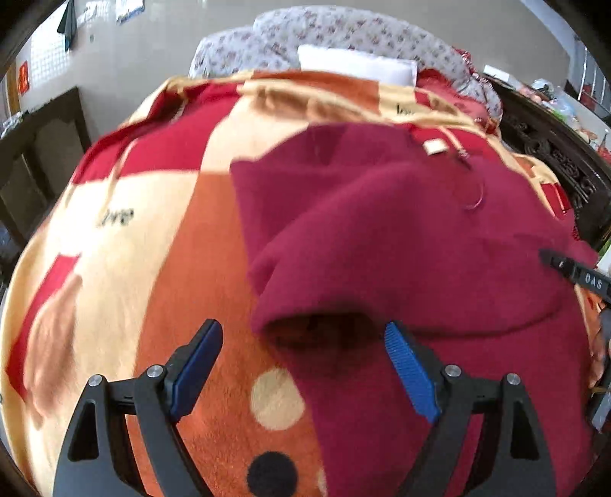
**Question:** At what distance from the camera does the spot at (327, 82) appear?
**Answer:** Estimated at 0.355 meters.

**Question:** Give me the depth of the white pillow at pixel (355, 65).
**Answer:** Estimated at 0.535 meters.

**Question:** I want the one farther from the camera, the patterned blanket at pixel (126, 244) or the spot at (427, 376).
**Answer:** The patterned blanket at pixel (126, 244) is further.

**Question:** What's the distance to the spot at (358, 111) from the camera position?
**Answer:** 0.288 meters.

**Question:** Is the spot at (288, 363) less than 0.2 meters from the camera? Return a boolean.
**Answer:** true

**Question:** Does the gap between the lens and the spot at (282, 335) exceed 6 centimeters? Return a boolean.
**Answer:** true

